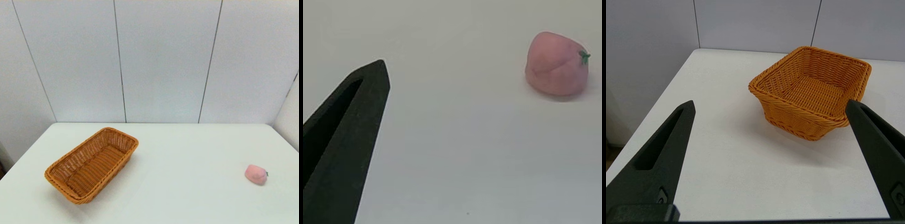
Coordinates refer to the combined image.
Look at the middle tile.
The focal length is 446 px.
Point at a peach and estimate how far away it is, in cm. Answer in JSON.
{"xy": [556, 64], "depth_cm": 37.5}
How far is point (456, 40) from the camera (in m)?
0.476
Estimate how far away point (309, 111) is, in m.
0.391
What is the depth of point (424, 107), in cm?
39.2
